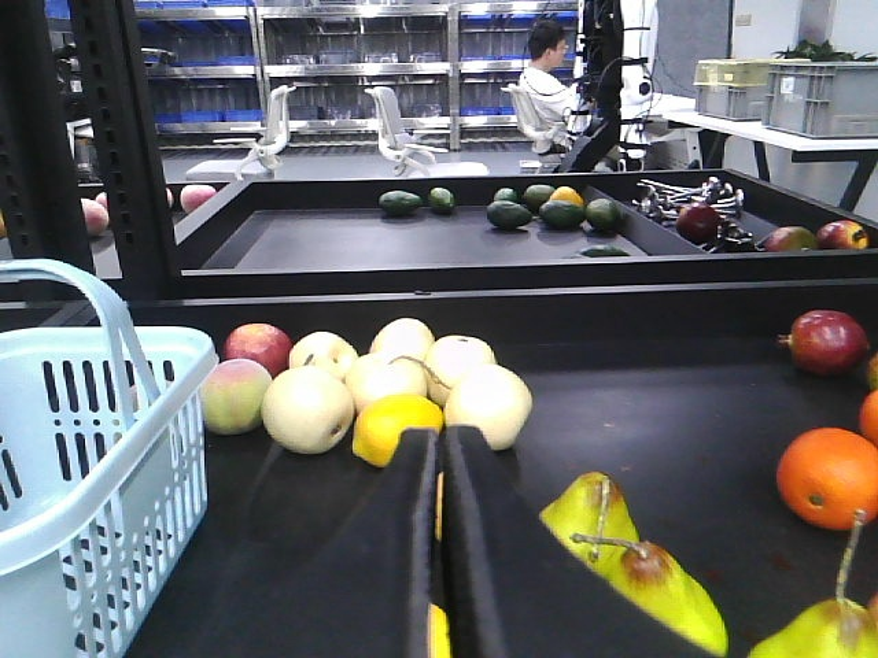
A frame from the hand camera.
**If I'm facing the camera, should I look to my right or left of the apple to find the pear?**
left

**Which direction, right or left, is a sideways-moving arm going if it passes over the pear before the apple?**
left

**If you convert top-origin pixel y to y-up coordinates using y' = height - y, which has the larger y', the pear or the apple?**
the apple

**Treating the image as a 2D array with row 0 at the bottom, is the pear in a lower-numbered row than the apple?**
yes

